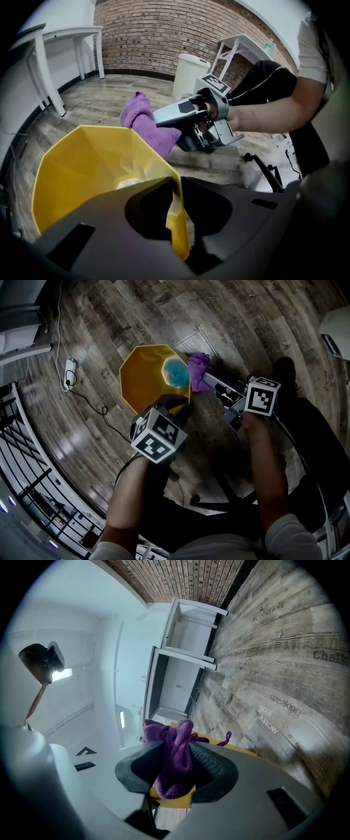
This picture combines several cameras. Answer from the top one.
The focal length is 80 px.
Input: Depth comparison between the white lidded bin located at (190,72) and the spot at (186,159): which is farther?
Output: The white lidded bin located at (190,72).
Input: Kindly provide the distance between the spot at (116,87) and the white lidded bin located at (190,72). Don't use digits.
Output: Seven hundred ninety-three millimetres.
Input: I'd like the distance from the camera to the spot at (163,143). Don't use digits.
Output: One hundred ten millimetres.
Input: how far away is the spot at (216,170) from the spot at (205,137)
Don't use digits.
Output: Three hundred fifty-five millimetres.
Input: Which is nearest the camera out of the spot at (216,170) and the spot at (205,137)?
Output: The spot at (205,137).
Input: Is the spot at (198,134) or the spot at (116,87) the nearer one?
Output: The spot at (198,134).
